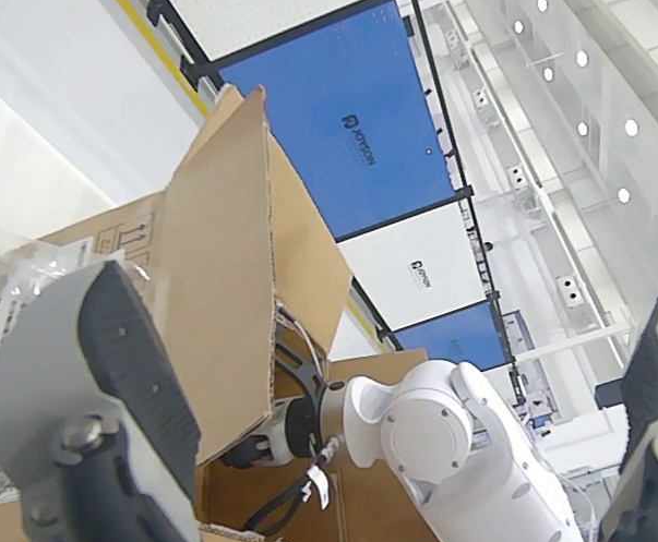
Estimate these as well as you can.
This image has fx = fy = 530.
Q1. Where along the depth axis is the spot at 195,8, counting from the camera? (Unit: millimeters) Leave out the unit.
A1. 2314

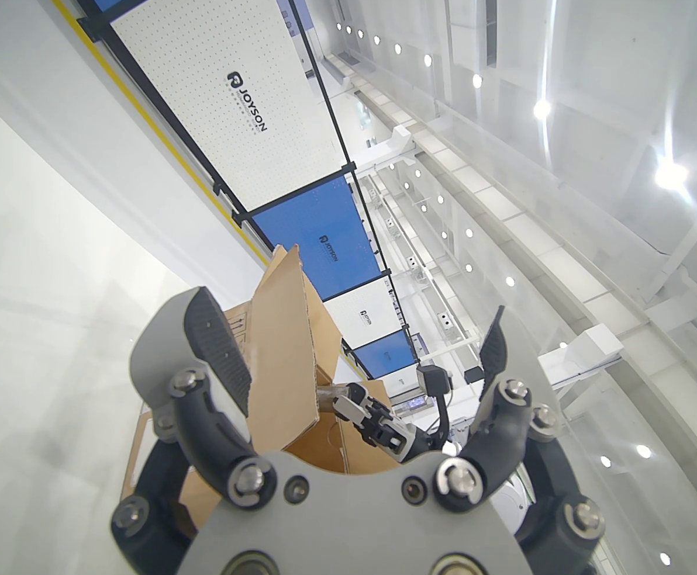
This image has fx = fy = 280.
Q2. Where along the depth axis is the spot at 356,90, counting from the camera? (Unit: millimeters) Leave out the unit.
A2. 8828

